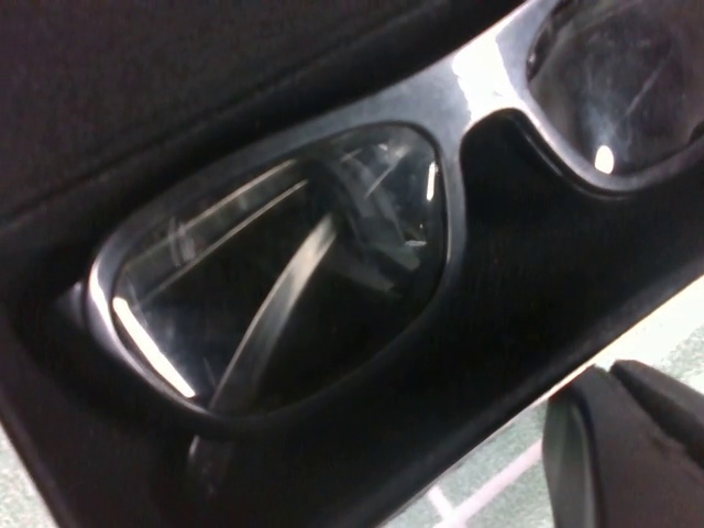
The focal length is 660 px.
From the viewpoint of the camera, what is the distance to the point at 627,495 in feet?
0.229

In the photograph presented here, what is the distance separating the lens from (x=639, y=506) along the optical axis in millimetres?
67

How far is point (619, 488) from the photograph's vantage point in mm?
71

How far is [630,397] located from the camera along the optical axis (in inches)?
3.79

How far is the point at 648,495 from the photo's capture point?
0.070 metres

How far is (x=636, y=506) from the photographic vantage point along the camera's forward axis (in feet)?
0.221

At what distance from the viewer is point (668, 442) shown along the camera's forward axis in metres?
0.084

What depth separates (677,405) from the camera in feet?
0.302
